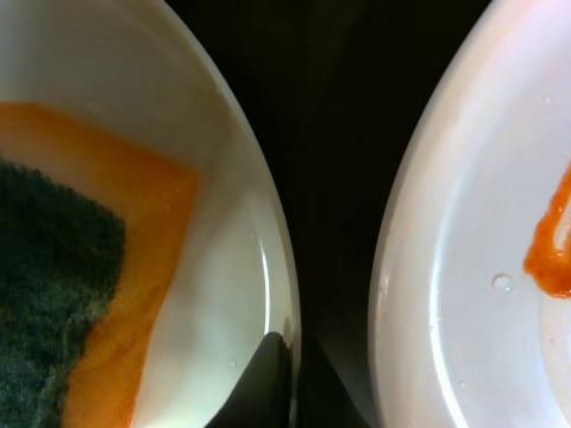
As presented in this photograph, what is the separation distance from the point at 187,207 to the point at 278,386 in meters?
0.047

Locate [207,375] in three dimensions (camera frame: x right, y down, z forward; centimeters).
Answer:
(-2.2, 4.5, 10.9)

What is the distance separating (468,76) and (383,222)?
0.114 feet

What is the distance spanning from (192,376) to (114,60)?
3.45 inches

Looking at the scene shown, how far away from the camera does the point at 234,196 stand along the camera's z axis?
9.5 cm

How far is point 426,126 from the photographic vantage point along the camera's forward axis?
8.1cm

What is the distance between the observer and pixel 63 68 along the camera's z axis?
0.102 metres

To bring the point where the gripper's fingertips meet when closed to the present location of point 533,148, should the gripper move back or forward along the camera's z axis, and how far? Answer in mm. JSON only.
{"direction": "back", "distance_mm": 20}

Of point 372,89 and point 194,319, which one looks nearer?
point 372,89

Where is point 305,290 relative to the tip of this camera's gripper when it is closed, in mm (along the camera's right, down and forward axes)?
(4, -15, 3)

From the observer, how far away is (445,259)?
0.082 metres

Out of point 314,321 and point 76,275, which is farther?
point 314,321

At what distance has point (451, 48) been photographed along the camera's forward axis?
0.078m

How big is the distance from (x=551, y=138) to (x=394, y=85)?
0.107 ft

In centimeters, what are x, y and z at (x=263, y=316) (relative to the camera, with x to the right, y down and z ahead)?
(-0.6, 2.7, 10.1)

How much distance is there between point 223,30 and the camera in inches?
3.58

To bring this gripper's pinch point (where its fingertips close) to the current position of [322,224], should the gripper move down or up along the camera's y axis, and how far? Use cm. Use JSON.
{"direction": "up", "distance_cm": 3.2}

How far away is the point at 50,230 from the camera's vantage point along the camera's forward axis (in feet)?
0.249

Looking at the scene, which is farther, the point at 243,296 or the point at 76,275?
the point at 243,296

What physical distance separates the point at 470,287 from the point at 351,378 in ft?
0.127

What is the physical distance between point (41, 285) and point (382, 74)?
0.085 metres

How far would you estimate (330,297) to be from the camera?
9.7 centimetres

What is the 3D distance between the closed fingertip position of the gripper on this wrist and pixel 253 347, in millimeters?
13

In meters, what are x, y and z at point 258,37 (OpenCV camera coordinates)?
(-0.006, -0.041, 0.089)

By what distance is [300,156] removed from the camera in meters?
0.092
